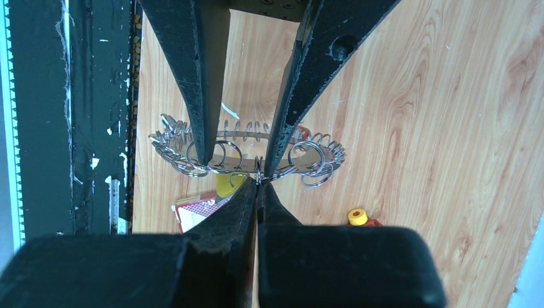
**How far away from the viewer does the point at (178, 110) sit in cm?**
34.5

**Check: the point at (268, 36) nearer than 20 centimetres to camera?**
No.

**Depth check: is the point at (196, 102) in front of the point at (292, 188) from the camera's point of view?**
Yes.

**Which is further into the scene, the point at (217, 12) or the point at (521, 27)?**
point at (521, 27)

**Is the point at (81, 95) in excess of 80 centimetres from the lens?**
No.

